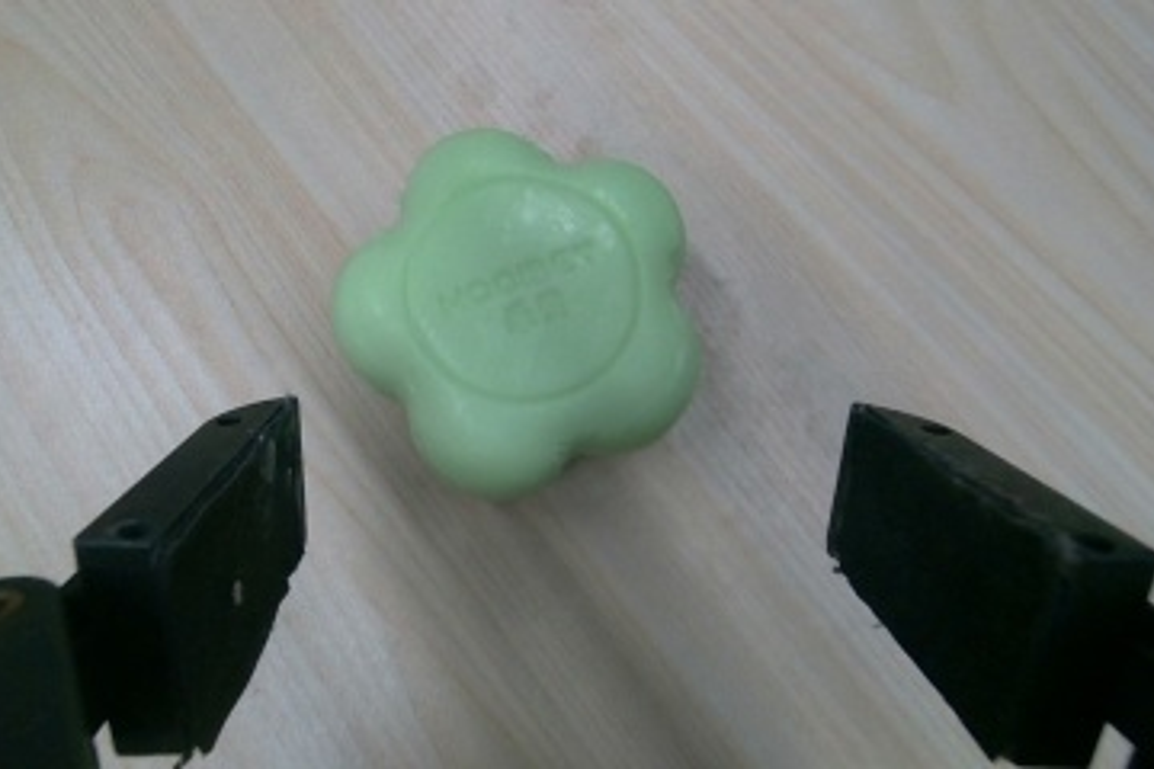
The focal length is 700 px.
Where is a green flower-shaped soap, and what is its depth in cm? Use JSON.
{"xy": [511, 325], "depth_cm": 11.5}
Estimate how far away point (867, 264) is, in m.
0.154
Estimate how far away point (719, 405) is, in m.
0.149
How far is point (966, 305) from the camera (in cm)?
15.3
